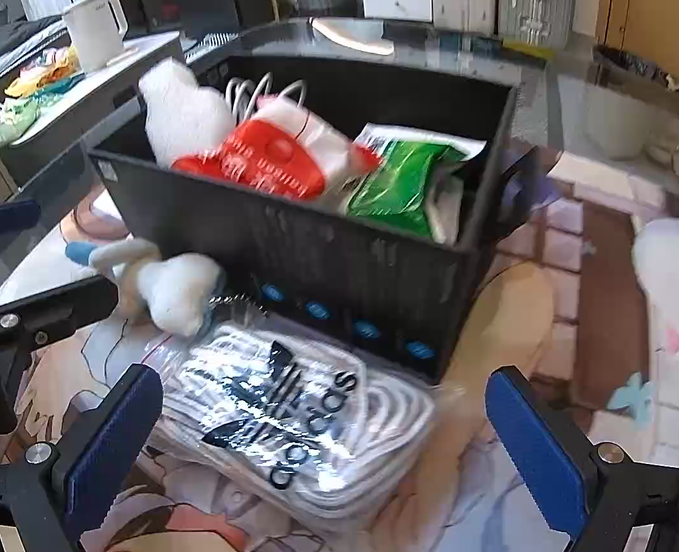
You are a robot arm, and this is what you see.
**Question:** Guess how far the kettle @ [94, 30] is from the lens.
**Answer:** Depth: 0.777 m.

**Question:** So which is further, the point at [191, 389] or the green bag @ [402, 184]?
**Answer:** The farther one is the green bag @ [402, 184].

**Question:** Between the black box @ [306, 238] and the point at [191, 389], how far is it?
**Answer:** roughly 0.070 m

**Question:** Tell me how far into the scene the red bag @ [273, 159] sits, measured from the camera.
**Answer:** It's 0.146 m away.

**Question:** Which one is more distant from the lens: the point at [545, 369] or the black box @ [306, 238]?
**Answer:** Looks like the point at [545, 369].

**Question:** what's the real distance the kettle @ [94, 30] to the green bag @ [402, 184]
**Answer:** My estimate is 1.130 m.

